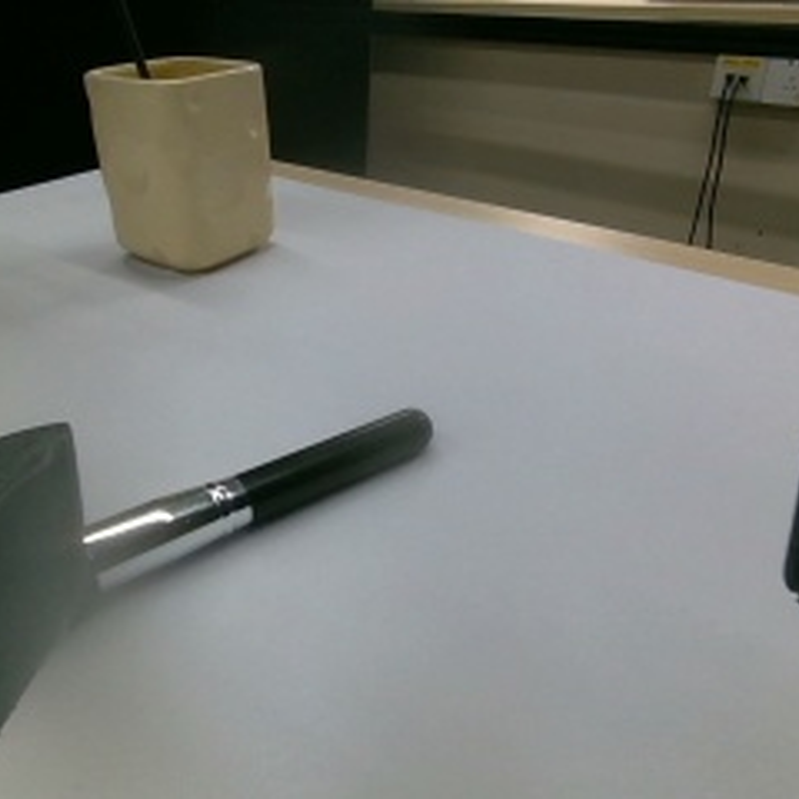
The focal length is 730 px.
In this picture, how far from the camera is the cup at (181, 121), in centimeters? Close to 38.3 centimeters.
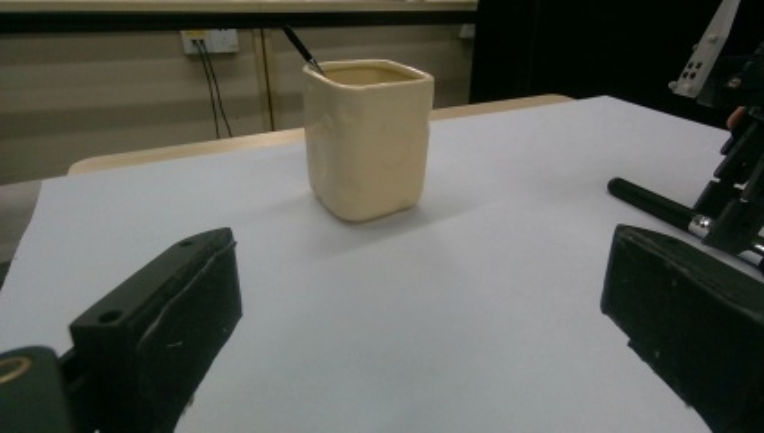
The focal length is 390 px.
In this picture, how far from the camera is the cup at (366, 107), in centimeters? Close to 25.8 centimeters.
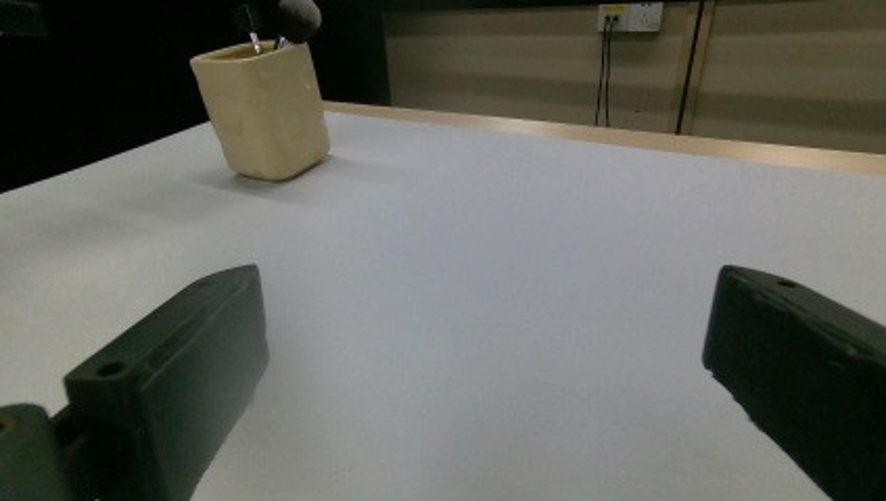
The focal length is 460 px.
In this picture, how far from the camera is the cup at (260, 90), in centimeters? Close to 37.0 centimeters.
